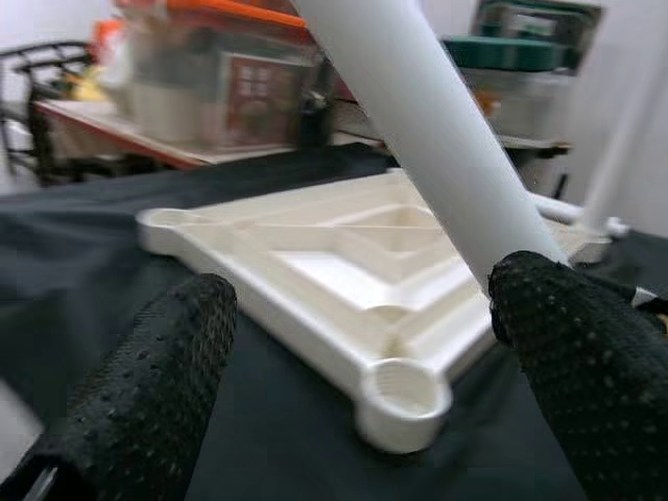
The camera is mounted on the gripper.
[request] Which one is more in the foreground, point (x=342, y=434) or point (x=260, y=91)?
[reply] point (x=342, y=434)
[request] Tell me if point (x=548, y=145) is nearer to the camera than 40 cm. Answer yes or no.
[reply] no
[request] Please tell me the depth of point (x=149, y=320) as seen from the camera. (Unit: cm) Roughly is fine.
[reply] 7
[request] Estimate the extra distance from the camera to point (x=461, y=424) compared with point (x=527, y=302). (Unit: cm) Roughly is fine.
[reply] 19
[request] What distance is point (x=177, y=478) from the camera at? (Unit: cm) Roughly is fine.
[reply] 6
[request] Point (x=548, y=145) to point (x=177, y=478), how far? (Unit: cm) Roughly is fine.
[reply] 106
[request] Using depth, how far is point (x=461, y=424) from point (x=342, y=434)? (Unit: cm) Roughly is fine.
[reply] 8
